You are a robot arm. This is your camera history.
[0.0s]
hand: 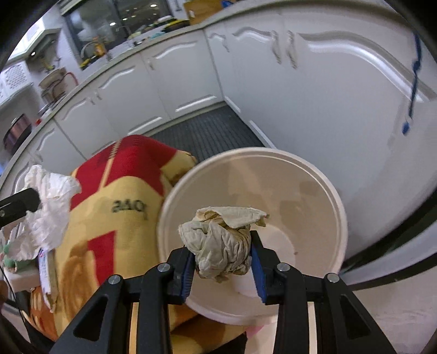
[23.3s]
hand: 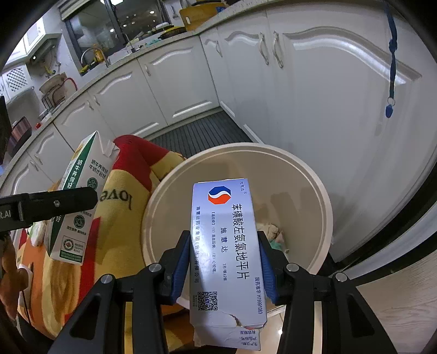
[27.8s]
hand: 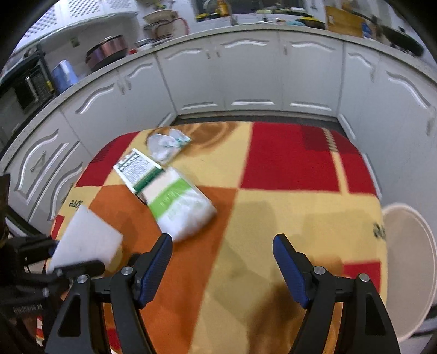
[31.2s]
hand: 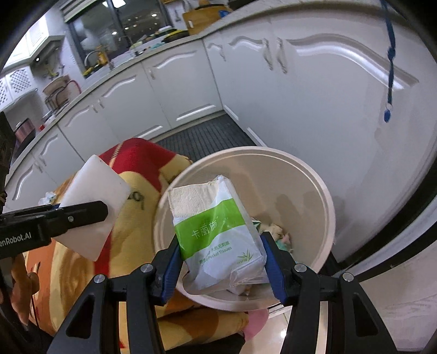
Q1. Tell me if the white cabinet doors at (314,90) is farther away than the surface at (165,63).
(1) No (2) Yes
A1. 1

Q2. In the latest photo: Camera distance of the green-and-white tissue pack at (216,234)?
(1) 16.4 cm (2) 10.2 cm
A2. 2

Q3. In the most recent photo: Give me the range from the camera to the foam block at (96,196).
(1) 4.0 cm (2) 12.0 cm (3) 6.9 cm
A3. 2

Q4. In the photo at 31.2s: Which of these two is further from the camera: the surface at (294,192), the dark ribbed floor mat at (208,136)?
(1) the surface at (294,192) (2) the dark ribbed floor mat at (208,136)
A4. 2

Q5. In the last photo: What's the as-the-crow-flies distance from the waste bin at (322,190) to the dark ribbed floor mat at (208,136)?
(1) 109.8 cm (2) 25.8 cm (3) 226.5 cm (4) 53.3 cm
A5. 1

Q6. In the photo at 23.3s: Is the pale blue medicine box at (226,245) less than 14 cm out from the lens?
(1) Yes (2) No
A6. 1

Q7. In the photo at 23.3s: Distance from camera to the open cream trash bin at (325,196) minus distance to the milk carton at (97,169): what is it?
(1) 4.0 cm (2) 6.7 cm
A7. 2

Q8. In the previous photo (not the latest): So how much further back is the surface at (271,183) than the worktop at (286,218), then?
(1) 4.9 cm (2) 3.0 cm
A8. 2

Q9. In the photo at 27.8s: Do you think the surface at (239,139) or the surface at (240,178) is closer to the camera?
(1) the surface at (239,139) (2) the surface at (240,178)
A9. 2

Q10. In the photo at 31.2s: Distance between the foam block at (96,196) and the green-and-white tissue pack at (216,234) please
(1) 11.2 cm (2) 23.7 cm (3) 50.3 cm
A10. 1

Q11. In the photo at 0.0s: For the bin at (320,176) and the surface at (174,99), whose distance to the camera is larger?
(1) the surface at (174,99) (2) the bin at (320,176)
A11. 1

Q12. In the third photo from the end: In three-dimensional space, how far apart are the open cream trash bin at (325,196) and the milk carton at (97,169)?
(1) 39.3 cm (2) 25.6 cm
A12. 2

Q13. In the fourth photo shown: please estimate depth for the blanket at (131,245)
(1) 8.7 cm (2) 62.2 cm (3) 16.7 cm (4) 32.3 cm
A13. 3

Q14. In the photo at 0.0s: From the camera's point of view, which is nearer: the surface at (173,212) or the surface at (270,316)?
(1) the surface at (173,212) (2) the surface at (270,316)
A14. 2

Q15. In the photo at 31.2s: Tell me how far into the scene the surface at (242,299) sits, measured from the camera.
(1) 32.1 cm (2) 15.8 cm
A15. 2

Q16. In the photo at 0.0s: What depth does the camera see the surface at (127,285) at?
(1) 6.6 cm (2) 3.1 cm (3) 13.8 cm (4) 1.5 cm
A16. 1

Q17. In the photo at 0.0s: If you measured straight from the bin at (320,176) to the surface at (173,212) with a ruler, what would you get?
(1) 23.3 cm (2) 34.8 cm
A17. 1

